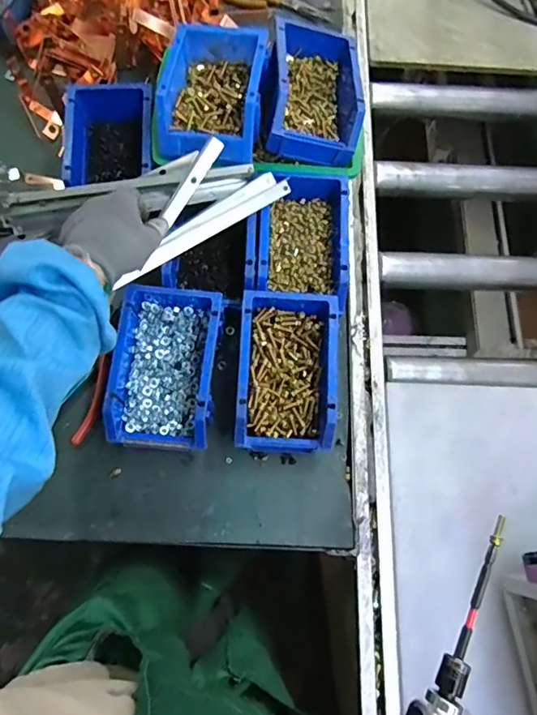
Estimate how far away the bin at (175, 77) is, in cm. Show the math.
Edge pixels: (217, 26), (218, 163)
Physical span ~ 15.6 cm
Apparent span = sqrt((218 - 217)**2 + (163 - 26)**2) = 137 px
Focal length ~ 470 px
Depth = focal length * physical span / apparent span = 470 * 15.6 / 137 = 53.5 cm
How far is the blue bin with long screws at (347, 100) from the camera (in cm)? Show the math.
Edge pixels: (314, 26), (314, 165)
Physical span ~ 16.2 cm
Apparent span = 165 - 26 = 139 px
Depth = focal length * physical span / apparent span = 470 * 16.2 / 139 = 54.8 cm
